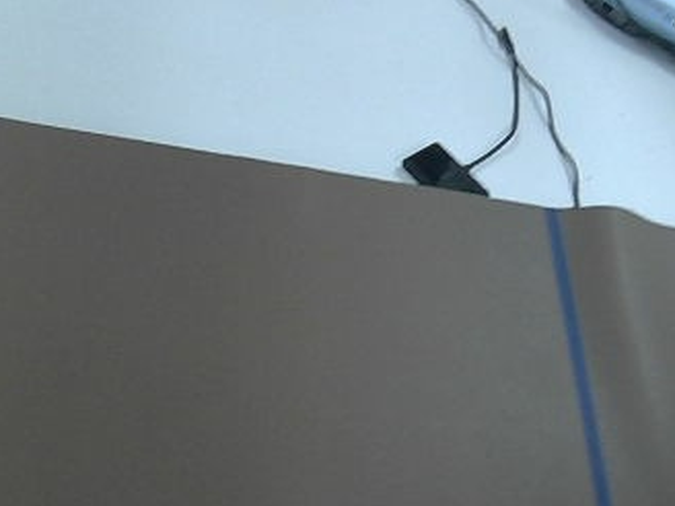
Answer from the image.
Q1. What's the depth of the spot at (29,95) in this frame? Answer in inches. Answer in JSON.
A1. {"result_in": 30.8}

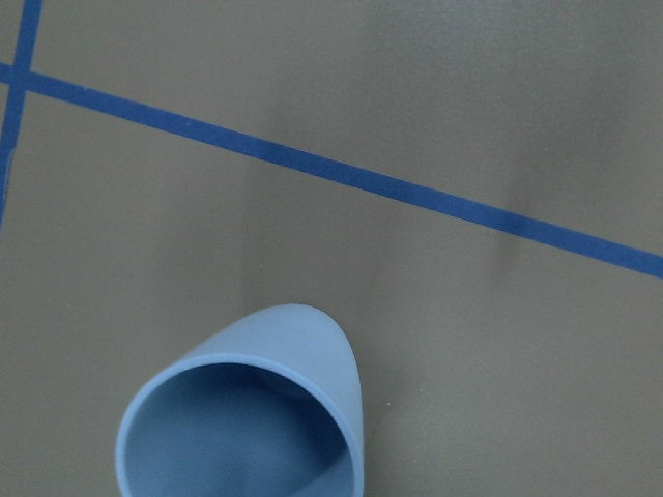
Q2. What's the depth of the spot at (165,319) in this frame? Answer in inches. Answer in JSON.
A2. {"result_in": 10.2}

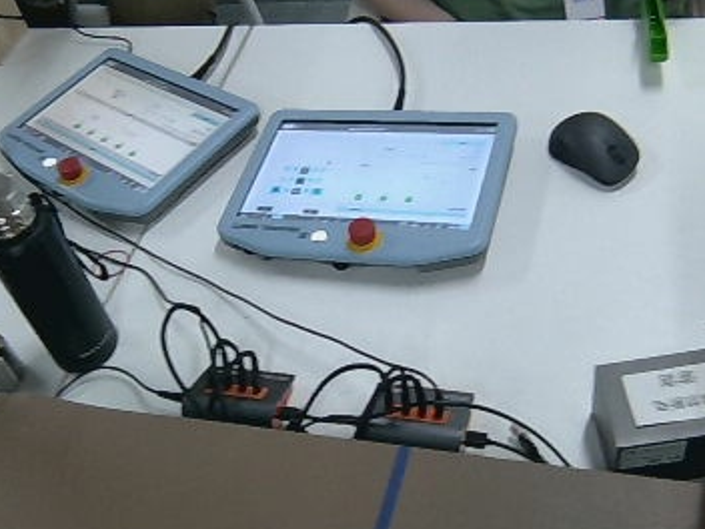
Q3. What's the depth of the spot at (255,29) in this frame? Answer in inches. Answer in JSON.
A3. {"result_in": 46.0}

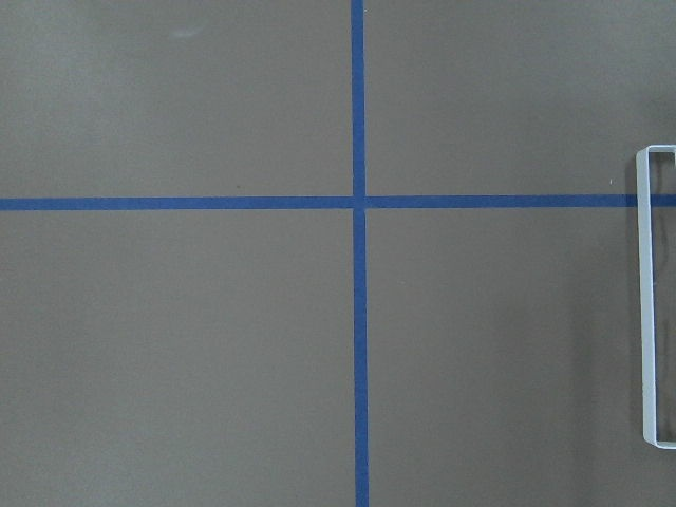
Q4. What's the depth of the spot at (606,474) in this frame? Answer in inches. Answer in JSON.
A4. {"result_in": 14.8}

